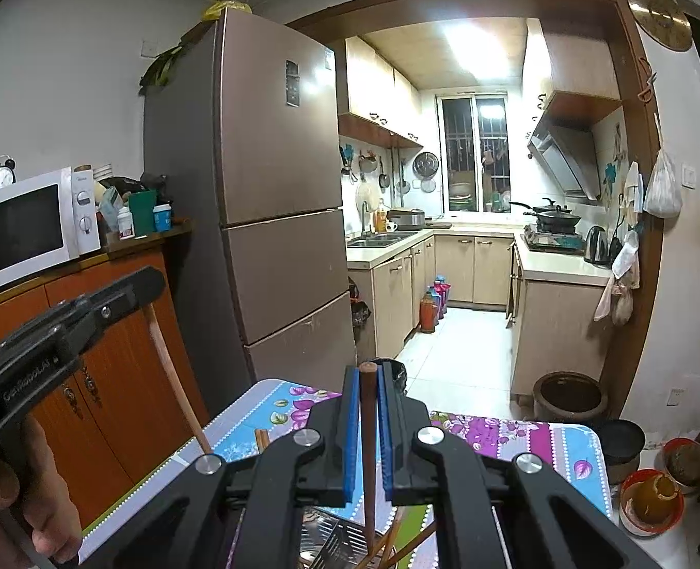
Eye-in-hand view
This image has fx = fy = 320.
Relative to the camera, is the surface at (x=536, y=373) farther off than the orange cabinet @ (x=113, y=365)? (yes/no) Yes.
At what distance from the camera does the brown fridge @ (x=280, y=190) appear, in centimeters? Around 93 cm.
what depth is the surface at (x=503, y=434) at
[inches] Depth: 19 in.
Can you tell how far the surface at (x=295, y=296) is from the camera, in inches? About 41 in from the camera.
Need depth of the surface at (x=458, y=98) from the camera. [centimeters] Maybe 286 cm.
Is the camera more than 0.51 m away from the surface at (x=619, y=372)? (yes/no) Yes.
